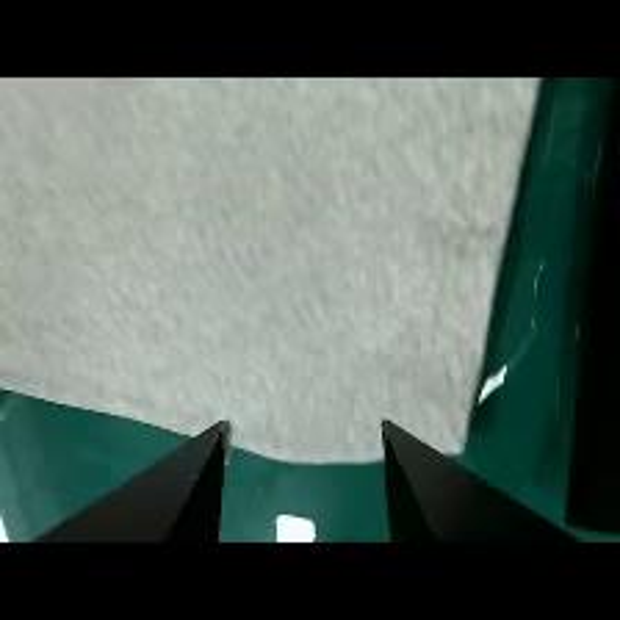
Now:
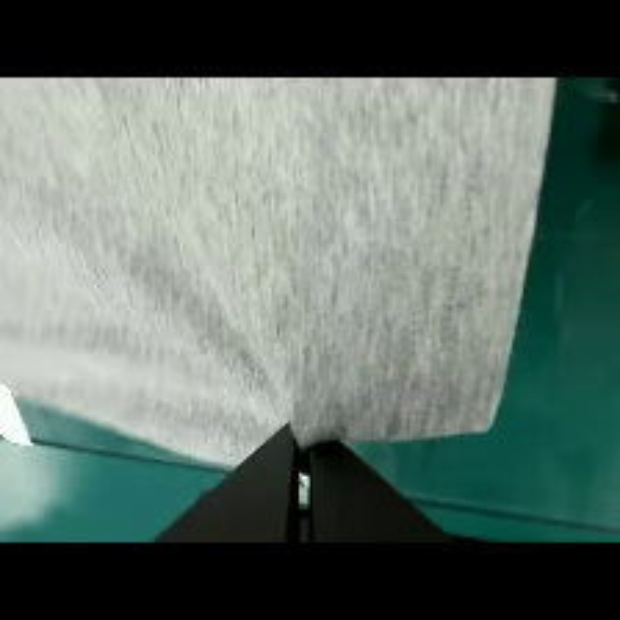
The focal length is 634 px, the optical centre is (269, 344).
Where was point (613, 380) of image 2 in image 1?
out of view
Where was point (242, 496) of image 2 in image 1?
on the gripper
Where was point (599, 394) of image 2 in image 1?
out of view
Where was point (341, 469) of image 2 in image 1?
on the gripper
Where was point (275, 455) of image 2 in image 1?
on the gripper
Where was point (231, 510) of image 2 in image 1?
on the gripper
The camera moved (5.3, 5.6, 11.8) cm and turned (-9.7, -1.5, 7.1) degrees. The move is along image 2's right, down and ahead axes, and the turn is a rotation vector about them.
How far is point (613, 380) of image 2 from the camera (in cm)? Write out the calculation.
Same point in image 1: out of view, so can't triangulate
Estimated depth: about 19.5 cm
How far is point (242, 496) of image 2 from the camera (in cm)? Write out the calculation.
Same point in image 1: it moves with the camera, so can't triangulate
Estimated depth: about 12.0 cm
